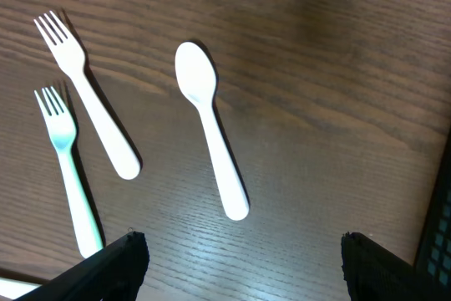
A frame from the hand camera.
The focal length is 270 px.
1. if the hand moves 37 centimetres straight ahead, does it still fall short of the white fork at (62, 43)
No.
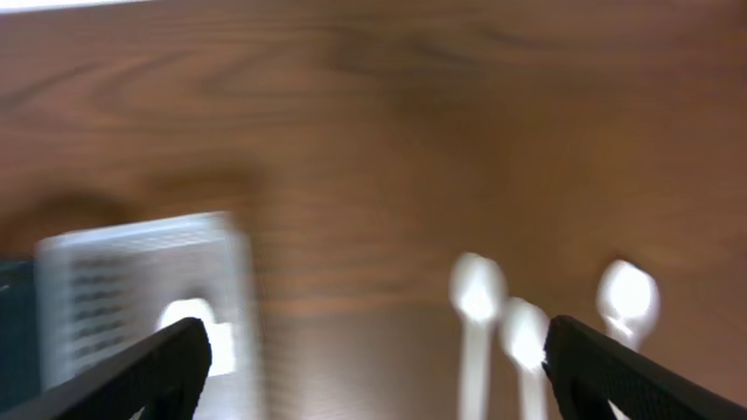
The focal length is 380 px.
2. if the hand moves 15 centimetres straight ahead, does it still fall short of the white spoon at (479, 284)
Yes.
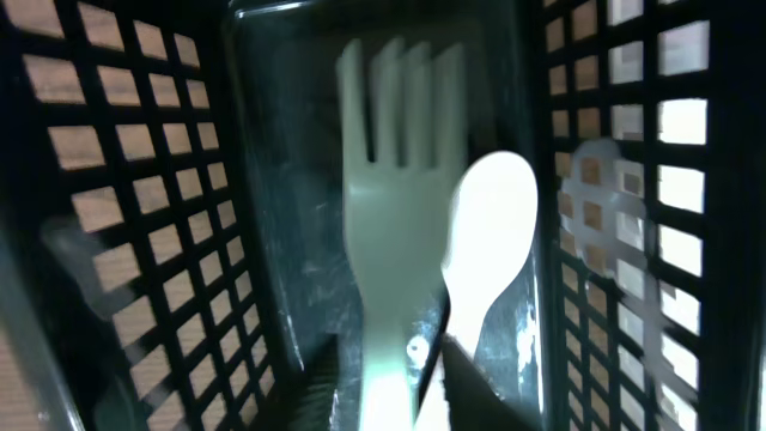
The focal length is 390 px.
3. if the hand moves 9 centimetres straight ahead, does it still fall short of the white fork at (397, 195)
No.
